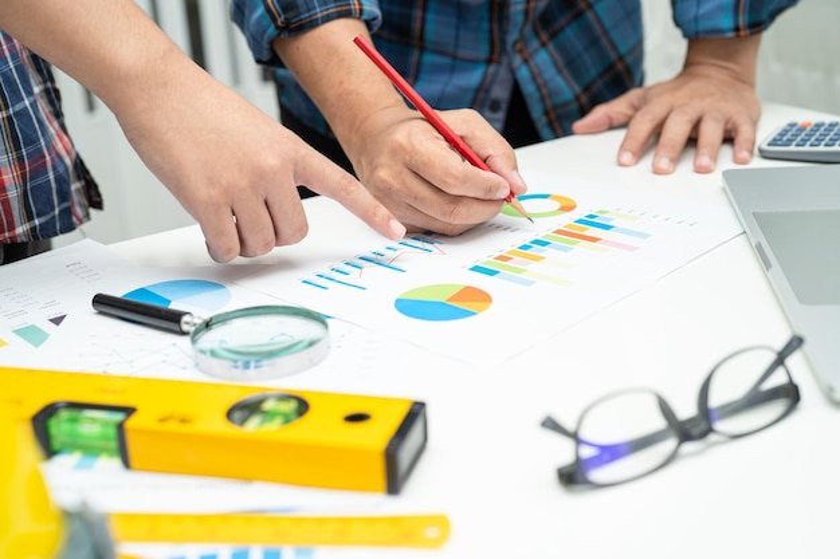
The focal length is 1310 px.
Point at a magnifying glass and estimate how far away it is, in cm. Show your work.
Pixel: (235, 337)
Endpoints: (93, 304), (326, 353)
Apparent size = √((326 − 93)² + (353 − 304)²) = 238 px
Physical size ≈ 12.9 cm
Distance = focal length × physical size ÷ apparent size = 1310 × 12.9 ÷ 238 = 71.0 cm
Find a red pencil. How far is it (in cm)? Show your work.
Pixel: (431, 114)
Endpoints: (356, 36), (533, 221)
Apparent size = √((533 − 356)² + (221 − 36)²) = 256 px
Physical size ≈ 17.7 cm
Distance = focal length × physical size ÷ apparent size = 1310 × 17.7 ÷ 256 = 90.6 cm
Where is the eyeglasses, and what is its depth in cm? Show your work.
Pixel: (658, 429)
Endpoints: (558, 469), (789, 373)
Apparent size = √((789 − 558)² + (469 − 373)²) = 250 px
Physical size ≈ 12.3 cm
Distance = focal length × physical size ÷ apparent size = 1310 × 12.3 ÷ 250 = 64.5 cm
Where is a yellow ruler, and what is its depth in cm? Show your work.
Pixel: (282, 530)
Endpoints: (110, 527), (448, 532)
Apparent size = √((448 − 110)² + (532 − 527)²) = 338 px
Physical size ≈ 15.1 cm
Distance = focal length × physical size ÷ apparent size = 1310 × 15.1 ÷ 338 = 58.5 cm
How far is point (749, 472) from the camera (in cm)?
61.4
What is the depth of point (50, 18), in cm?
77.3
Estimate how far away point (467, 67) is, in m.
1.192
